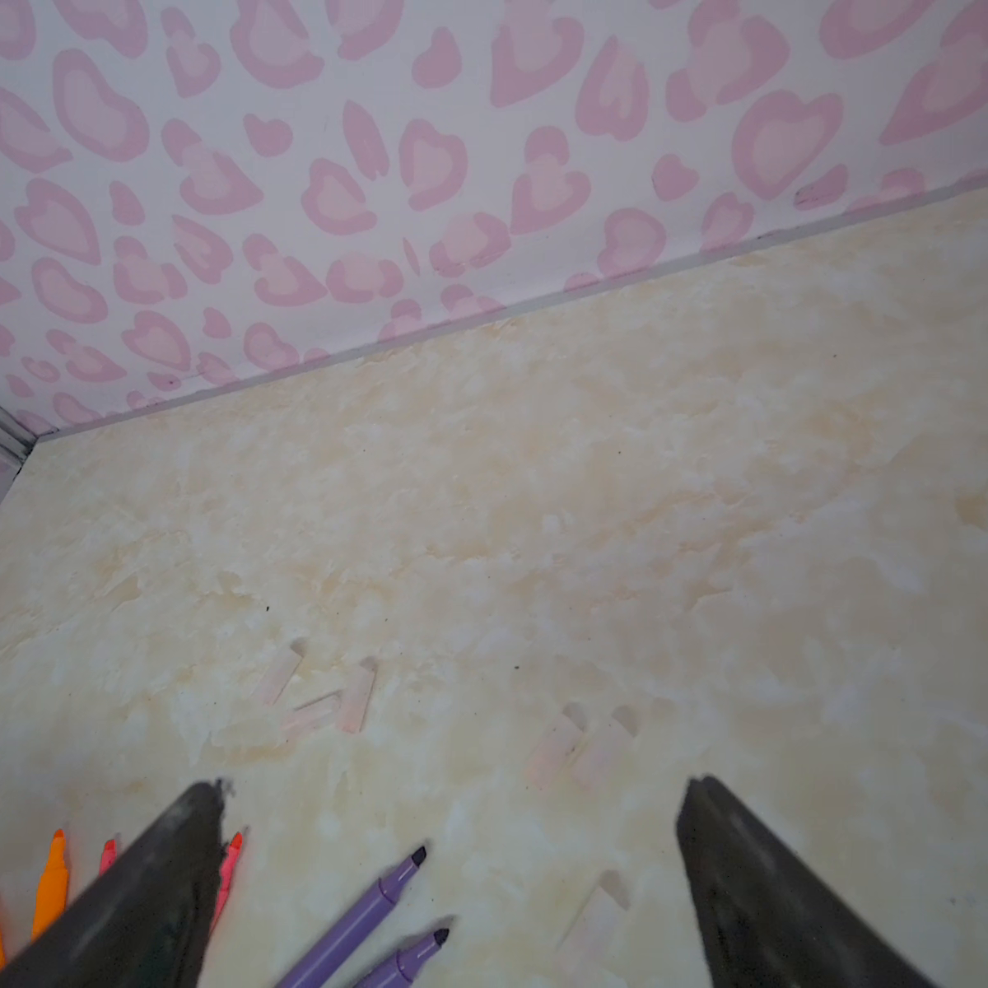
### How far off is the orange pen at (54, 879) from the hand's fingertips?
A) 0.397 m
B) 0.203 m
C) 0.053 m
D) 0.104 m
A)

